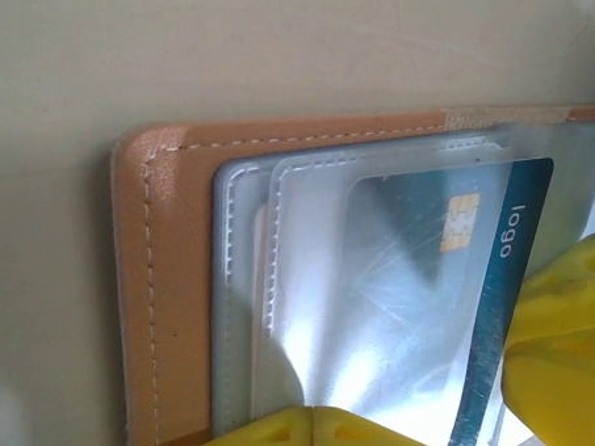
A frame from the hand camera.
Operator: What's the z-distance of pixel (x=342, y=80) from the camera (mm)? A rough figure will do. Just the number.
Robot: 81
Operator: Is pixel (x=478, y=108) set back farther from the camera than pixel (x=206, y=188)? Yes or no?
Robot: yes
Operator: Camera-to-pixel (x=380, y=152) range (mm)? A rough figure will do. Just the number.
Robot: 82
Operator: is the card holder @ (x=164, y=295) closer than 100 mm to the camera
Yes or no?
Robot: yes
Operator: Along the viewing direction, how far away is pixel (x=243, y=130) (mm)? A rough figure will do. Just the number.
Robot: 70
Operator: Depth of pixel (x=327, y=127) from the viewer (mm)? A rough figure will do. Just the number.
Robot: 79
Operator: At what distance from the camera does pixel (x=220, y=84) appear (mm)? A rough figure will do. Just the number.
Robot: 70
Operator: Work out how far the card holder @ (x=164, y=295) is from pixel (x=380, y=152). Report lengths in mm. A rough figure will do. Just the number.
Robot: 39
